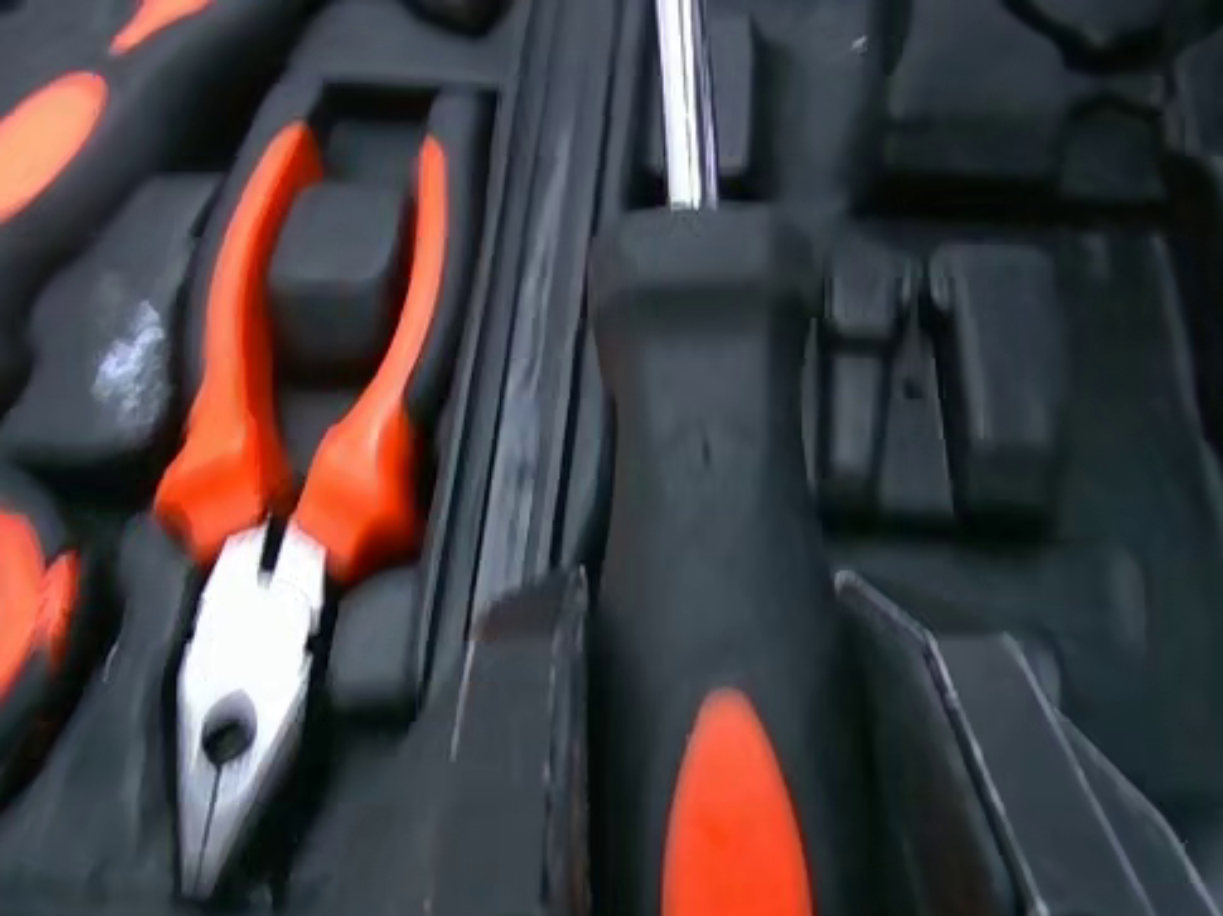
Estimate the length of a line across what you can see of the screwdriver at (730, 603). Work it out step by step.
True size ≈ 2.0 cm
Edges: (595, 616), (834, 594)
Size in the image = √((834 − 595)² + (616 − 594)²) = 240 px
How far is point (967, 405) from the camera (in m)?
0.155
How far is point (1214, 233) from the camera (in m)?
0.170
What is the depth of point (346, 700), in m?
0.127
